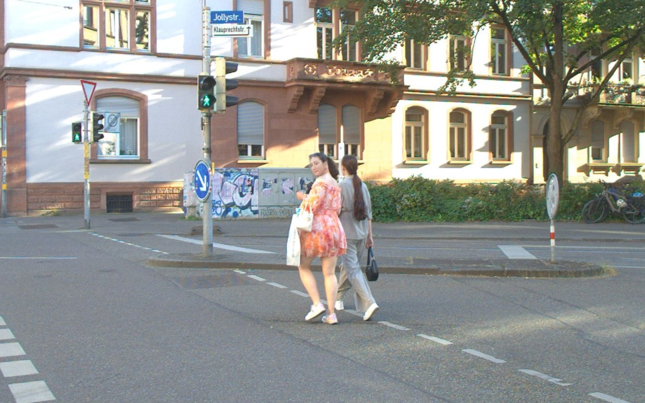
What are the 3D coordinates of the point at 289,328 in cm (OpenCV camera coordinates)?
(-34, 122, 776)

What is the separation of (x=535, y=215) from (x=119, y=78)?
594 inches

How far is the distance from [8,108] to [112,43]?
7.56m

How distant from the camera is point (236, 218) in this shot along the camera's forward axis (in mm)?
24833

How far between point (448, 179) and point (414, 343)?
904 inches

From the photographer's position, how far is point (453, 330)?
24.9ft

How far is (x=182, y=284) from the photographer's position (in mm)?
10474

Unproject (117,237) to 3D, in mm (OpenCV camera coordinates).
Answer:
(-5215, 869, 19107)

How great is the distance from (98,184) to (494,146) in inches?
747

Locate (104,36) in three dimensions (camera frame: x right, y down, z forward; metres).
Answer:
(-7.90, -5.71, 26.99)

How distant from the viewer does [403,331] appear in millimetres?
7560

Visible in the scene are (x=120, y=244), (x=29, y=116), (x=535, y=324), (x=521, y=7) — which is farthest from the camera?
(x=29, y=116)

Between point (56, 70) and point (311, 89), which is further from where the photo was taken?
point (311, 89)

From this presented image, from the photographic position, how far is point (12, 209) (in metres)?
25.5

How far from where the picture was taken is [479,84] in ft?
115

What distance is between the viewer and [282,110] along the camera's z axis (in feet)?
99.2

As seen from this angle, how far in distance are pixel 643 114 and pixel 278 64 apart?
21223 mm

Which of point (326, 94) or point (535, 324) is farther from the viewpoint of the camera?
point (326, 94)

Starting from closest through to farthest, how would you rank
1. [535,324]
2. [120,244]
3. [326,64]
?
[535,324] < [120,244] < [326,64]

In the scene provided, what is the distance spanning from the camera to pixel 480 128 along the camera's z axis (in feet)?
116

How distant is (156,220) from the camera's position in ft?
79.0

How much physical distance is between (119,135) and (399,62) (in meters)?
12.6

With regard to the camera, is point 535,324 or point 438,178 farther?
point 438,178
